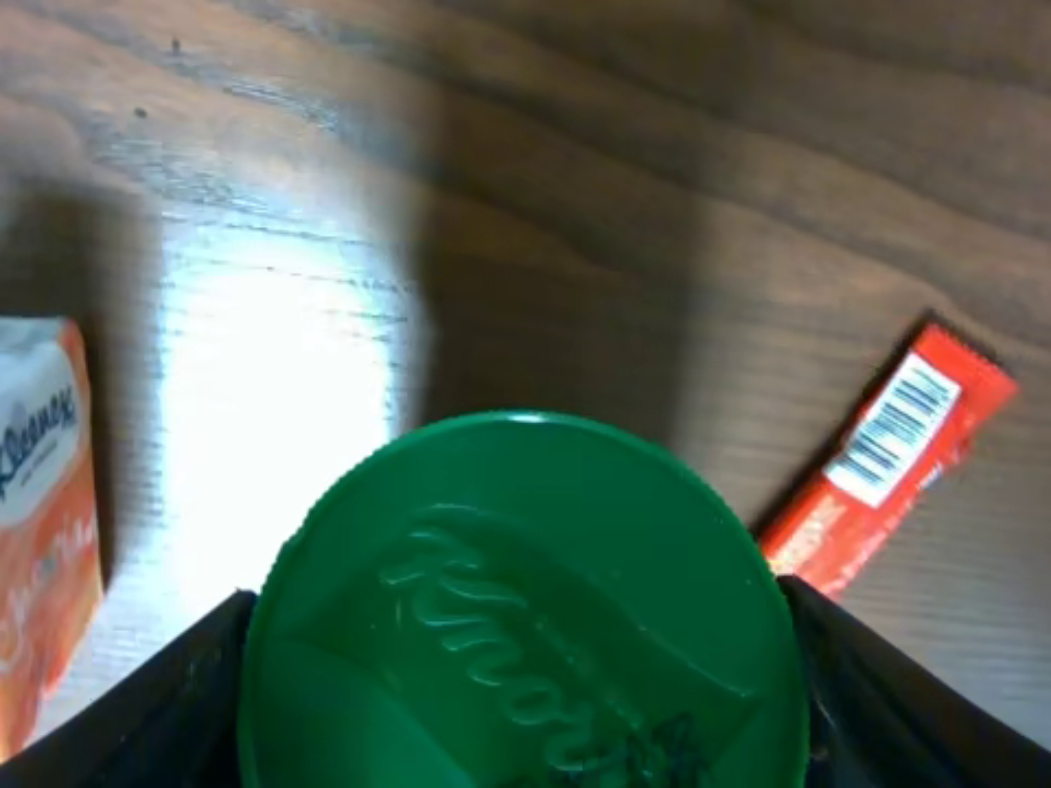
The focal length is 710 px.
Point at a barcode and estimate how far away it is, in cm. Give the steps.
Position in the image: (903, 419)
Edges: (851, 493), (938, 370)
Apparent span = √((938 - 851)² + (493 - 370)²) = 151 px
True span ≈ 3.3 cm
Depth = focal length × true span / apparent span = 710 × 3.3 / 151 = 15.5 cm
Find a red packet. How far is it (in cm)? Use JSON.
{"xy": [946, 390], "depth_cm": 15.7}
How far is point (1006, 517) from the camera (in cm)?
18.1
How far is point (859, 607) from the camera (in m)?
0.19
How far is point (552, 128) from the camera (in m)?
0.13
